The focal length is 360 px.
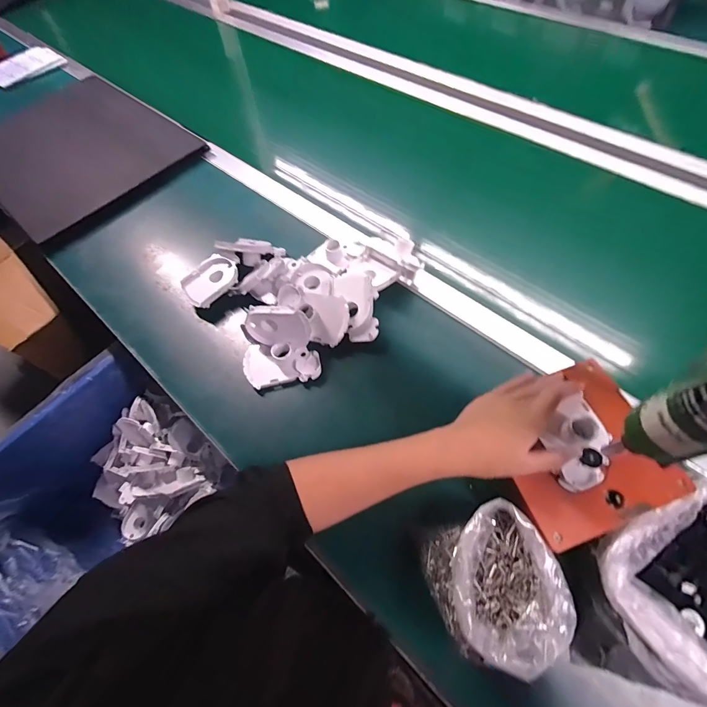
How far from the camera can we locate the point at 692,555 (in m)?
0.35

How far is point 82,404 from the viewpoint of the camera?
2.217ft

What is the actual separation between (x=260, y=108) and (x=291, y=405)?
4.210 feet

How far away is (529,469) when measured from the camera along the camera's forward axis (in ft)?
1.08

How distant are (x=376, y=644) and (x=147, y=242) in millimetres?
696

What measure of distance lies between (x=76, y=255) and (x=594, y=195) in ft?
3.07

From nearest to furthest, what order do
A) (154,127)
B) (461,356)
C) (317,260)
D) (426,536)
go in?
(426,536) → (461,356) → (317,260) → (154,127)

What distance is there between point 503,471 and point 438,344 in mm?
208

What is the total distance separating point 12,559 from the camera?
54.8 centimetres

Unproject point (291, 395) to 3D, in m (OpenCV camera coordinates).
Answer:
(-0.084, 0.057, 0.479)

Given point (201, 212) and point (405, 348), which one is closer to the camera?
point (405, 348)

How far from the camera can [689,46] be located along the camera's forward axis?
0.78 m

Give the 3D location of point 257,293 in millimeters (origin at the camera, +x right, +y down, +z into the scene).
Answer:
(-145, -91, 538)

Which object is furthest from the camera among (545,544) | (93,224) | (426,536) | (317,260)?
(93,224)

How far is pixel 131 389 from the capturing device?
0.74m

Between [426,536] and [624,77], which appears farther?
[624,77]

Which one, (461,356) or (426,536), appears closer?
(426,536)

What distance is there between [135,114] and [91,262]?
1.807 ft

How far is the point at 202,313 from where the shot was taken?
1.813 ft

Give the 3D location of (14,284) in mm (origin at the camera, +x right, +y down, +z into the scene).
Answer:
(-999, -202, 1051)

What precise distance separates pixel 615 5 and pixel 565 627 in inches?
50.03

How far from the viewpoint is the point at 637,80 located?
85.6cm

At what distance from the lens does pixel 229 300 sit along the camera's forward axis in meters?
0.55
